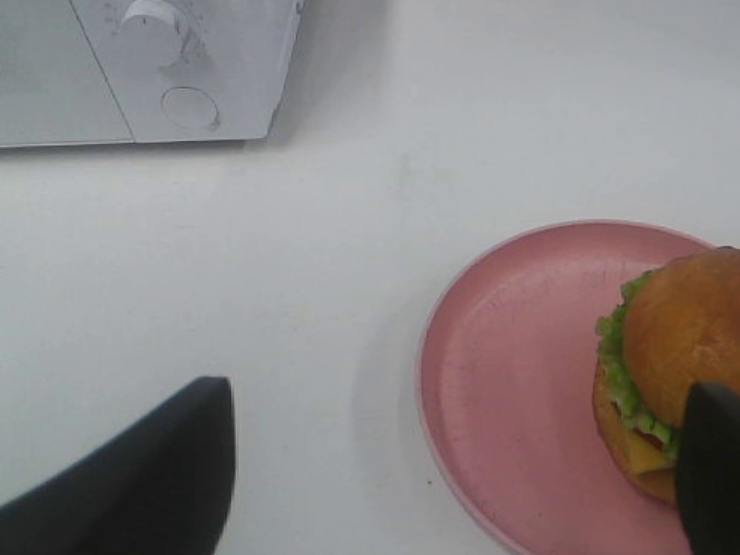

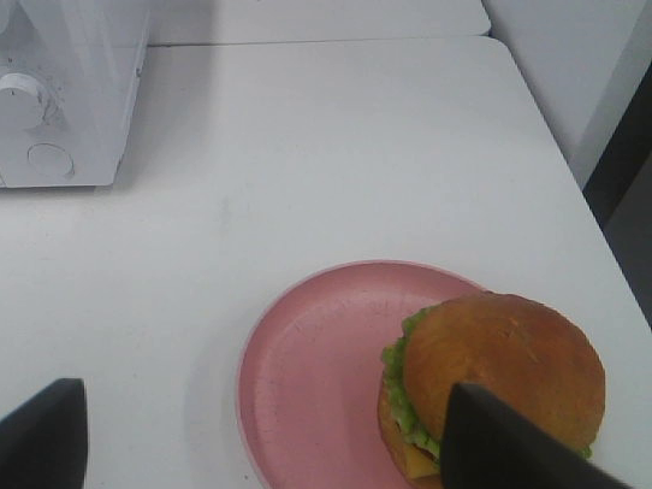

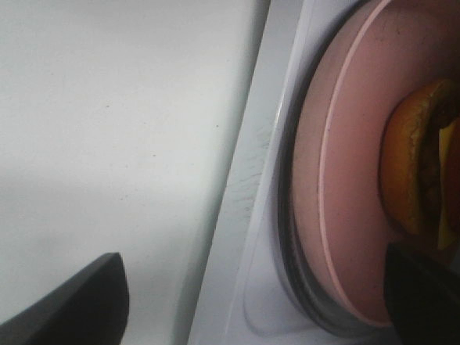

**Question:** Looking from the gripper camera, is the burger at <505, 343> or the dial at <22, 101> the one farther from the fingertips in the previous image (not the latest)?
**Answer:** the dial

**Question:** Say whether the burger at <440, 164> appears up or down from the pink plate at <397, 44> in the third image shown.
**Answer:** down

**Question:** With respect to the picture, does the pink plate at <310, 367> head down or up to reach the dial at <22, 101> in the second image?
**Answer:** up

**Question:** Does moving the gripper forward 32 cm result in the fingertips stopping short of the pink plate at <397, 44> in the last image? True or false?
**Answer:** false

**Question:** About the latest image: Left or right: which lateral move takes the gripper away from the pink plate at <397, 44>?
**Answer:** left

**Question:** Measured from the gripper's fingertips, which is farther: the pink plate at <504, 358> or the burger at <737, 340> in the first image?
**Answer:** the pink plate

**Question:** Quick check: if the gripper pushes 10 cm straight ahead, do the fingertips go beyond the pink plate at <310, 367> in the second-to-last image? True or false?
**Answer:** false

